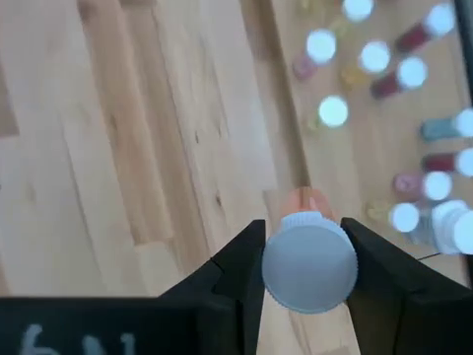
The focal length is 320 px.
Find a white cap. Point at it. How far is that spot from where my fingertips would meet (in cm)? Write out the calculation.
Where the fingertips would meet: pixel (300, 234), depth ≈ 10.9 cm
White cap: pixel (309, 256), depth ≈ 8.0 cm
Ahead = object depth - fingertip depth = 8.0 - 10.9 = -2.9 cm
Right of the fingertips ≈ -0.1 cm
Down from the fingertips ≈ 0.1 cm
Distance = sqrt(ahead^2 + right^2 + down^2) = sqrt((-2.9)^2 + (-0.1)^2 + 0.1^2) = 2.9 cm
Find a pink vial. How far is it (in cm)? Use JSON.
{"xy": [406, 79], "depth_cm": 29.0}
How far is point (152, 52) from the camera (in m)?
0.358
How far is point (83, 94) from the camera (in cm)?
34.8
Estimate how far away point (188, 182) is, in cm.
36.8
